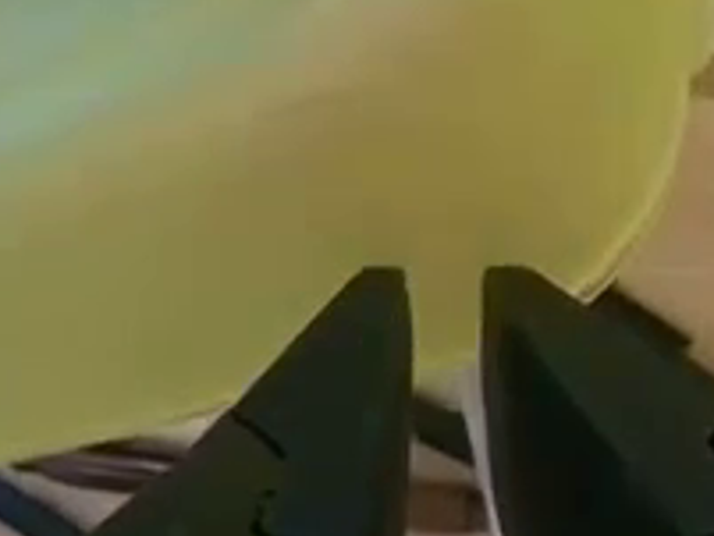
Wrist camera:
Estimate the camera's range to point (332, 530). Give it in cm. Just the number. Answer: 6.2
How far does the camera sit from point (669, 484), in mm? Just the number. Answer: 67
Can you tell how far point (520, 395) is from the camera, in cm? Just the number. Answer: 9.3
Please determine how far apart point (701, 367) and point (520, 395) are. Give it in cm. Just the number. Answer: 18.1
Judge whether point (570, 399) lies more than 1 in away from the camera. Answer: Yes.
